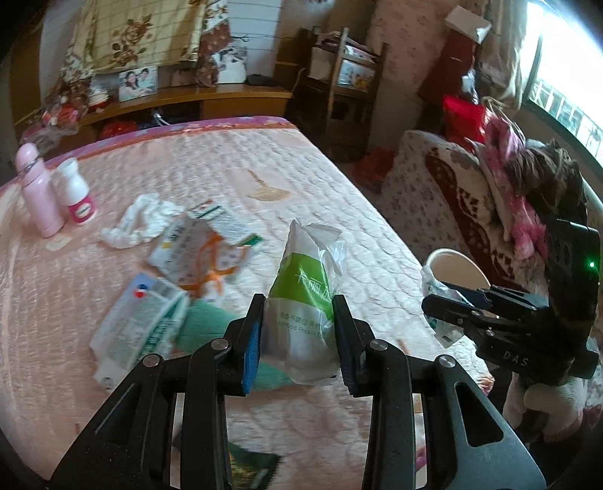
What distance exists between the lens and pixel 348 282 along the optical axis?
0.945ft

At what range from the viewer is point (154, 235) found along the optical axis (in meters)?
0.262

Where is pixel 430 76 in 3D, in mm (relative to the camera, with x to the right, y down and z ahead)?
(904, -1156, 1065)

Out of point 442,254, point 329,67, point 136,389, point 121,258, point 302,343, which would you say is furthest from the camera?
point 329,67

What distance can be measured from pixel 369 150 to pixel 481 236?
112.2 cm

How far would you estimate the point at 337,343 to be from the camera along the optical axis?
0.297 ft

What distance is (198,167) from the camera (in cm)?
40.6

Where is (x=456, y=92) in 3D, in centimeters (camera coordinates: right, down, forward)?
(90.3, -87.2, 85.8)

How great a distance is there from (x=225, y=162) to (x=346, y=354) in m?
0.440

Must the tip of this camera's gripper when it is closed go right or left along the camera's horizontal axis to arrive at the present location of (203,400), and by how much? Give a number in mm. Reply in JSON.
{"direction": "left", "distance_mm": 25}

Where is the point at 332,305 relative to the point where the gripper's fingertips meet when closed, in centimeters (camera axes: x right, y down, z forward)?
(1.6, -0.7, -2.6)

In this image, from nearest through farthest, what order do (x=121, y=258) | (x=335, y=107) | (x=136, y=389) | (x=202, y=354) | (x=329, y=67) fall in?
1. (x=136, y=389)
2. (x=202, y=354)
3. (x=121, y=258)
4. (x=329, y=67)
5. (x=335, y=107)

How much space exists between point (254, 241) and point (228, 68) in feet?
4.948

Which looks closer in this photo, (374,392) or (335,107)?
(374,392)

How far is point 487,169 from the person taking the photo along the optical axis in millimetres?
591

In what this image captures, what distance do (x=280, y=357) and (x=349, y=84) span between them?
154.3 cm

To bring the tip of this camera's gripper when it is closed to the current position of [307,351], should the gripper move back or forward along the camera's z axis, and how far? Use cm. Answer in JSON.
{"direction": "back", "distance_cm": 4.1}

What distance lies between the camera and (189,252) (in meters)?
0.248

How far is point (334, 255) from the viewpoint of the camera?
122 mm

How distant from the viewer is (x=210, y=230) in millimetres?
239

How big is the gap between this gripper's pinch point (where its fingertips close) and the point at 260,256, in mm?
170

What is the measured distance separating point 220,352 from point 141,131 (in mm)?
707

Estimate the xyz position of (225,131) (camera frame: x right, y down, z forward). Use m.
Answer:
(-0.189, -0.304, 0.539)

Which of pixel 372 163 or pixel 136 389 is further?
pixel 372 163

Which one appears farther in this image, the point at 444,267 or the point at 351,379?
the point at 444,267

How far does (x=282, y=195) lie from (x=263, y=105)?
1147 mm

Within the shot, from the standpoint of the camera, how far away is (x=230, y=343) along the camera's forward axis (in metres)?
0.076
